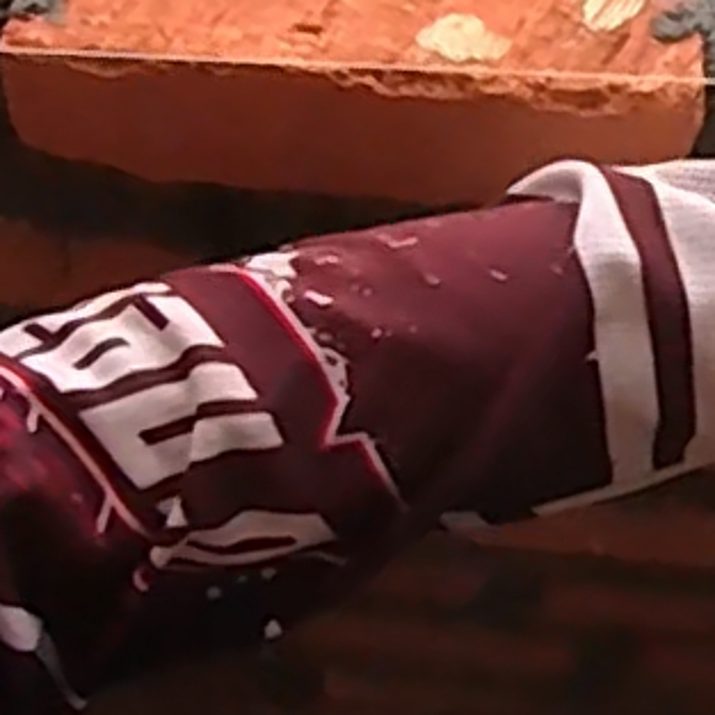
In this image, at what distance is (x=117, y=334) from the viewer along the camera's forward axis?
11.33 inches

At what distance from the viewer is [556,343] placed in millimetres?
273

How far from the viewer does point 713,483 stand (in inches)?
22.43

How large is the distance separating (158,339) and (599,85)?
0.147 meters

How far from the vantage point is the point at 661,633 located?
69.0 centimetres

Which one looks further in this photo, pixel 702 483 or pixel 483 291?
pixel 702 483

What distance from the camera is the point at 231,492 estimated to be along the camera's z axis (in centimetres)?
28.0

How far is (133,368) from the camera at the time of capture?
11.14 inches

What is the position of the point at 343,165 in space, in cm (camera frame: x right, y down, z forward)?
(-0.4, -5.8, 39.8)

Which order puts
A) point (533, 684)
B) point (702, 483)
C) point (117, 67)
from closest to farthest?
point (117, 67) → point (702, 483) → point (533, 684)

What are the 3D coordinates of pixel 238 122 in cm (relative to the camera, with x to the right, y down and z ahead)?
(-3.5, -6.9, 38.8)

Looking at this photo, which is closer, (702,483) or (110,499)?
(110,499)

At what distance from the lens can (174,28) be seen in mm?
363

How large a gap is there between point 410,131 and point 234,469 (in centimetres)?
15.4

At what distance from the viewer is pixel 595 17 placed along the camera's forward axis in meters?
0.374

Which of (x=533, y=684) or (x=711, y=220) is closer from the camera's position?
(x=711, y=220)

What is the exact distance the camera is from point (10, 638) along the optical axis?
27.7 cm

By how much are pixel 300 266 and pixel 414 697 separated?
53.1 centimetres

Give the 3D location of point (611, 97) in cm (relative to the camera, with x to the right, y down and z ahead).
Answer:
(6.7, -6.9, 35.8)

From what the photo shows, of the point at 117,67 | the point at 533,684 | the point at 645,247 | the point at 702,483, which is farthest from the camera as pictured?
the point at 533,684

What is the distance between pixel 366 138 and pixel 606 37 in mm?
74

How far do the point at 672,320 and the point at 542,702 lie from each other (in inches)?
21.38

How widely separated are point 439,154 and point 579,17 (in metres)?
0.057
